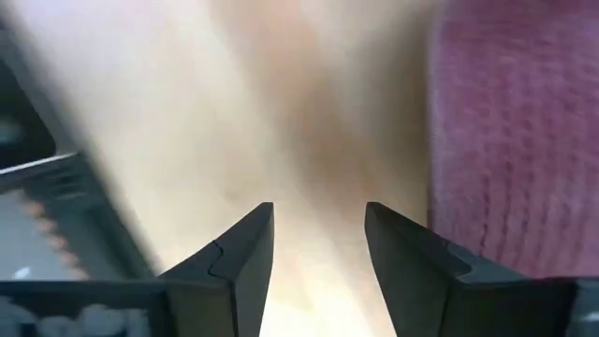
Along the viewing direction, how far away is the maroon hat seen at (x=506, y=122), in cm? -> 10.0 cm or so.
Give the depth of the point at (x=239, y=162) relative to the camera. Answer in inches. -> It's about 4.7 in away.
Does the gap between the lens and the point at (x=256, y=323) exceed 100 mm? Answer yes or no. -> No
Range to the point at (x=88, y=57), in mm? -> It's 110 mm away.
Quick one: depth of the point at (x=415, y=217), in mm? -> The camera is 127 mm from the point at (x=415, y=217).
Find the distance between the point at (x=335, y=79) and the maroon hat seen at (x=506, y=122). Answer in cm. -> Straight line: 6.0 cm.
